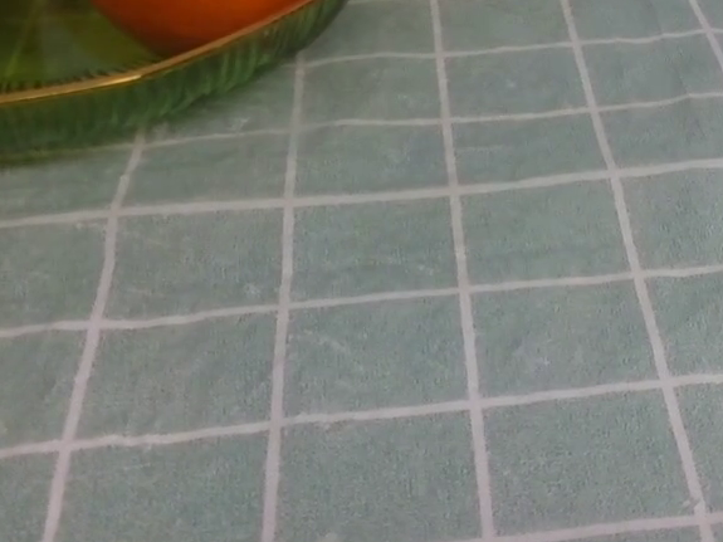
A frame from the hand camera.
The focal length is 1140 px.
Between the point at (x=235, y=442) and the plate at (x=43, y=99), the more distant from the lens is the plate at (x=43, y=99).
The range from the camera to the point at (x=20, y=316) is 32.4 centimeters.
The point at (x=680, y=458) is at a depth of 26.3 centimeters.
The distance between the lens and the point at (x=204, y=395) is 29.6 centimeters.
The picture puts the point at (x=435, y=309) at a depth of 30.8 centimeters.
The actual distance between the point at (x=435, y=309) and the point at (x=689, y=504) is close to 8.8 centimeters.
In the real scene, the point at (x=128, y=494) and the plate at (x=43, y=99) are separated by 11.8 centimeters, point to point.
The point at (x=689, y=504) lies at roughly 25.4 centimeters from the camera.
